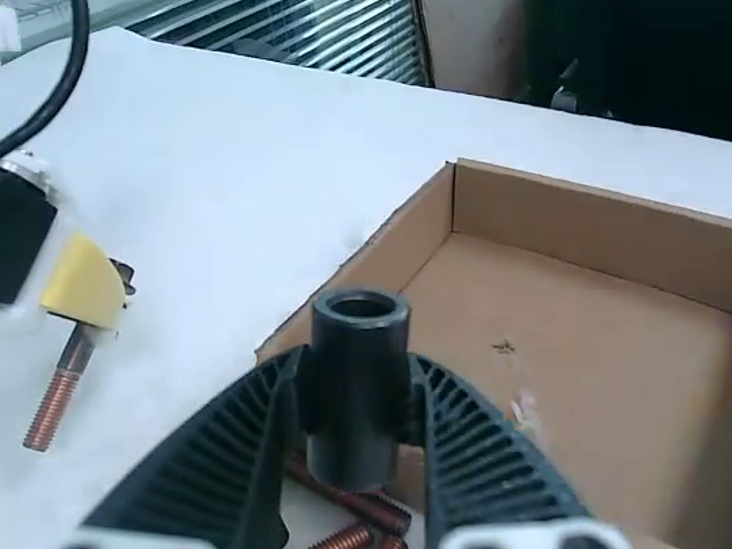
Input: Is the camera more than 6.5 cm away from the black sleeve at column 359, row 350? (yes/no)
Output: yes
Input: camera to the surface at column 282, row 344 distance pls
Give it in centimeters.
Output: The surface at column 282, row 344 sits about 22 cm away.
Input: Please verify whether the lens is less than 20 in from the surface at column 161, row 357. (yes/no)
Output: yes
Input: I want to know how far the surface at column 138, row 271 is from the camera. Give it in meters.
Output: 0.31 m from the camera.
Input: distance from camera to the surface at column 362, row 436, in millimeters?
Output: About 120 mm from the camera.
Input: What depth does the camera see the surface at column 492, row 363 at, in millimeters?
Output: Depth: 243 mm.
